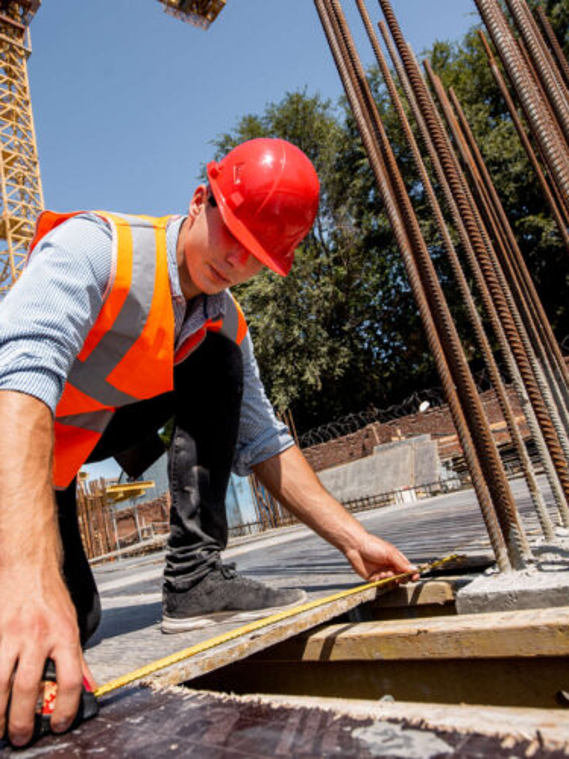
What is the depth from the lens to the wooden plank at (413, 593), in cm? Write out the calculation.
Edge pixels: (376, 597), (455, 591)
Real size across the line of sight: about 21.7 cm
Apparent size = sqrt((455 - 376)^2 + (597 - 591)^2) = 79 px
Focal length: about 570 px
Depth = focal length * real size / apparent size = 570 * 21.7 / 79 = 156.6 cm
